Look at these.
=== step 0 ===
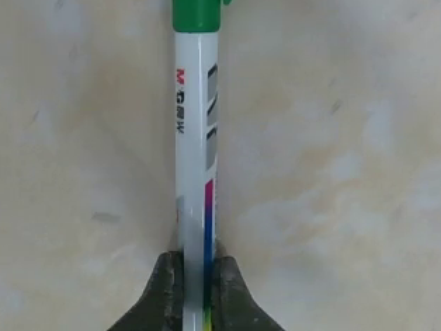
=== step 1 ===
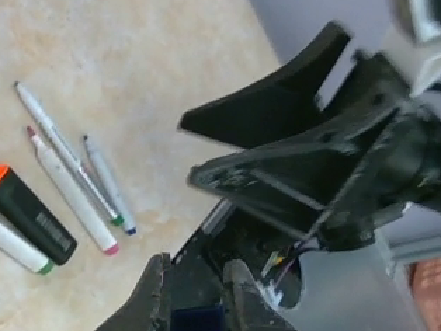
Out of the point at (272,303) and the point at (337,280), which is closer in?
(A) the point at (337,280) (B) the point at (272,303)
B

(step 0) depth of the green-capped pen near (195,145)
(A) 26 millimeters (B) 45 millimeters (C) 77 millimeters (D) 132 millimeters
D

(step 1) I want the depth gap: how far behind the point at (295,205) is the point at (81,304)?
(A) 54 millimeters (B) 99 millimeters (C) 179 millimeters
A

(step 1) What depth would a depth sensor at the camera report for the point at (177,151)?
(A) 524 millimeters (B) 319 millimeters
A

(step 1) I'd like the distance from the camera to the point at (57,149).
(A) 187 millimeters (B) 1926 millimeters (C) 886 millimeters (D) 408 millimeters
D

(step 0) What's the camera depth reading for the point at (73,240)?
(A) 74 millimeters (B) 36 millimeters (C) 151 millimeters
C

